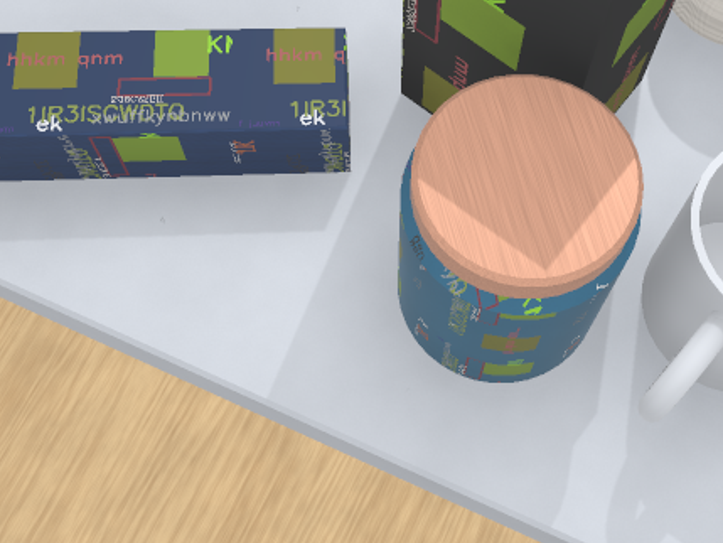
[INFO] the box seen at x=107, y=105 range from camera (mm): 433
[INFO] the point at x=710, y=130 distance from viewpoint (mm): 470
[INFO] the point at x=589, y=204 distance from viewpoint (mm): 341
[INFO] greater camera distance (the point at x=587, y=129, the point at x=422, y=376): point at x=422, y=376
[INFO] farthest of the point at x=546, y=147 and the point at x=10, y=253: point at x=10, y=253
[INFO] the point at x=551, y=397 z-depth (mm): 433
